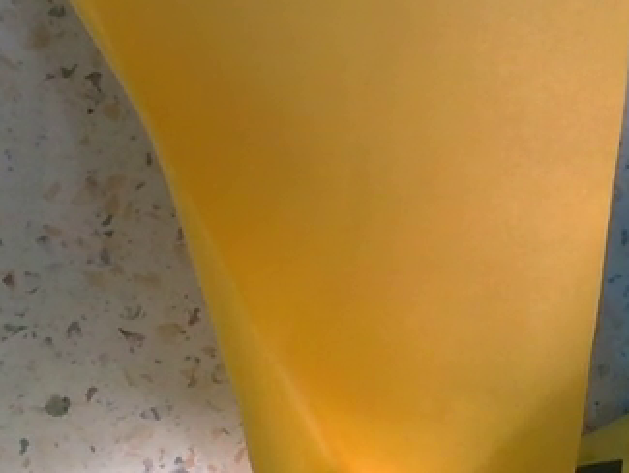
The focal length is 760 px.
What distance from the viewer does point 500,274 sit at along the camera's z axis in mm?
115

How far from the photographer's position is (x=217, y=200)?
0.113m

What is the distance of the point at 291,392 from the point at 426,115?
4.8cm

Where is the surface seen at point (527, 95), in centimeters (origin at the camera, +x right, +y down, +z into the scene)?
(2.9, -1.9, 10.5)

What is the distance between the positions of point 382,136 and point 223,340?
4.0cm

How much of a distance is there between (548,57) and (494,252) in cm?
2.8

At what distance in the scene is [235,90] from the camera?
0.107 metres

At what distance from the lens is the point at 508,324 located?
0.387ft

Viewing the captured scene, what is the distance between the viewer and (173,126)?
11.0 cm

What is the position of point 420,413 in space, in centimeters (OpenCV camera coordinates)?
(1.7, 2.9, 12.5)

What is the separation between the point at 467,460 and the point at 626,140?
7.4cm

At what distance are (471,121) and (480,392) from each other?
0.145 feet

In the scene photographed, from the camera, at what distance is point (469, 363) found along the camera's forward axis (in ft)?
0.397

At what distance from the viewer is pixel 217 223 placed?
0.114 meters

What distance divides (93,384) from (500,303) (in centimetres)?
6.4

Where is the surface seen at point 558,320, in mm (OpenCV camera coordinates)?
(37, 13, 118)

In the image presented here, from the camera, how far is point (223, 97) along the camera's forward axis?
108 millimetres

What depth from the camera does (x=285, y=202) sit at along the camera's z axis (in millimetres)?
112
